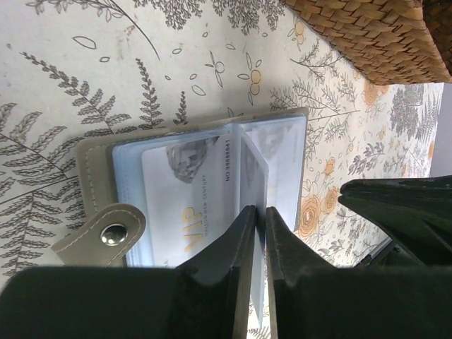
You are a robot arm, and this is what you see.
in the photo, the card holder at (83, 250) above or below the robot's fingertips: Below.
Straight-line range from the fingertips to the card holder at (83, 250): 79 mm.
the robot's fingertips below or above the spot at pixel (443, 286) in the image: Above.
